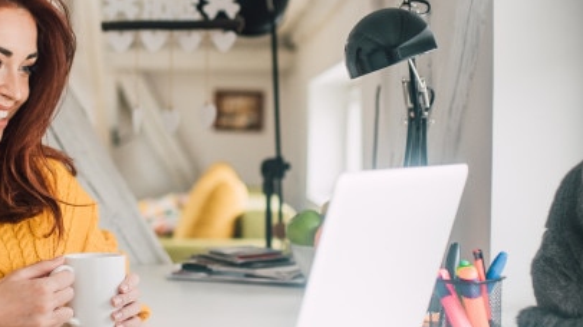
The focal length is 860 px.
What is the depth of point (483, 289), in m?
1.178
